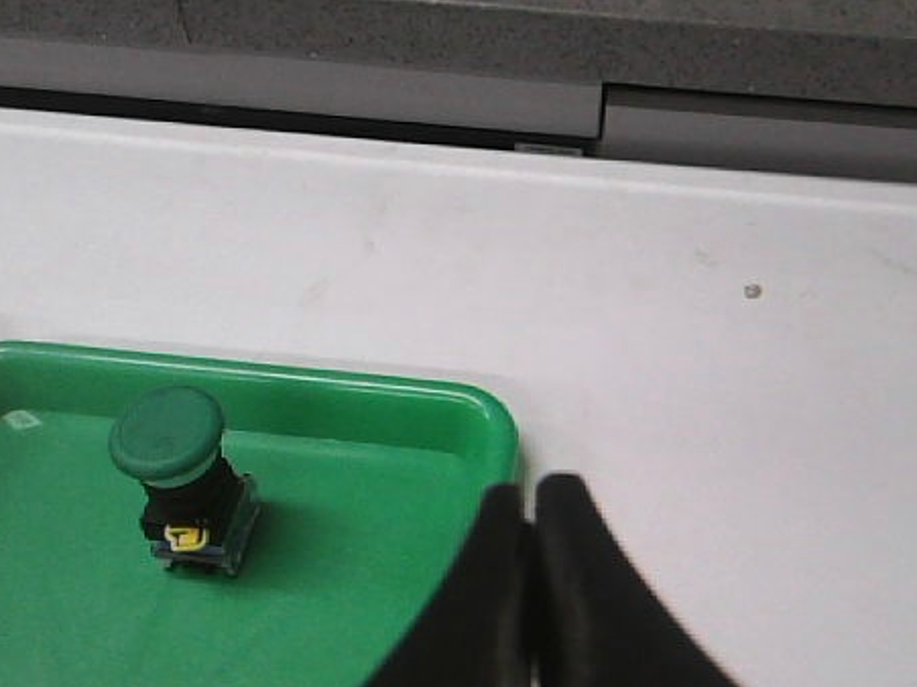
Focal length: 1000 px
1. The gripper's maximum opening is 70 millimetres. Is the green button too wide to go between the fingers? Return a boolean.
false
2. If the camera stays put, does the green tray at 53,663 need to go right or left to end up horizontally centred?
right
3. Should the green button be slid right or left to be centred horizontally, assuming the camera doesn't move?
right
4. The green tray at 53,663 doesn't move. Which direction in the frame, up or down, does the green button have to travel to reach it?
down
